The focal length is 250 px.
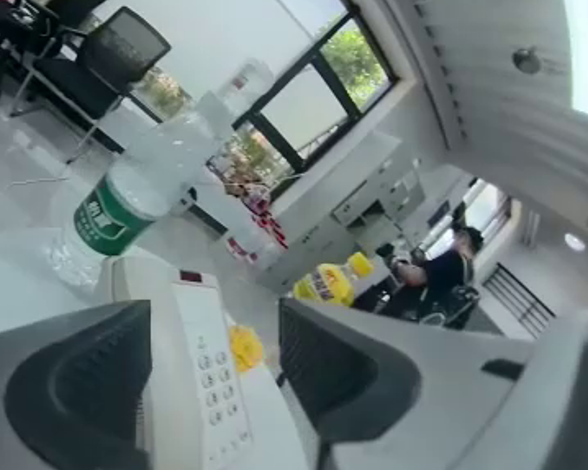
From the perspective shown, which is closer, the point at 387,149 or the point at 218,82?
the point at 218,82

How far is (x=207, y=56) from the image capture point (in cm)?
172.7

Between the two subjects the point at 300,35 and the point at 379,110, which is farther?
the point at 379,110

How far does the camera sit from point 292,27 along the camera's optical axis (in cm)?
187.6

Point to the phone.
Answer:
(197, 387)

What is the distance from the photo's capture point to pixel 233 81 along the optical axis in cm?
150.3

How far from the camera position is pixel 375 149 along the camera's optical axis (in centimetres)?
233.1

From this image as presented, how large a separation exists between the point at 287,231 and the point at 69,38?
2.710 m

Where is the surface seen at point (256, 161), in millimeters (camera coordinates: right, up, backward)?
(-375, 773, -2517)

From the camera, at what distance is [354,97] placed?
2565mm

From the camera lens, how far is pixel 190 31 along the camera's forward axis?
1.530 meters

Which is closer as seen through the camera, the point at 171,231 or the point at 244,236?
the point at 171,231

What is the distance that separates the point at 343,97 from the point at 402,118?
709mm

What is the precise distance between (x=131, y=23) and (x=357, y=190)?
2278 millimetres

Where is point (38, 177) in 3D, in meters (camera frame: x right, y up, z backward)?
(-1.298, 0.234, -0.805)

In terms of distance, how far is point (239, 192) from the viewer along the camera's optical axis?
94.30 inches

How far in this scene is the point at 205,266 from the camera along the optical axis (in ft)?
6.078

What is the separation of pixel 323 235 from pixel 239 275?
2.835 feet
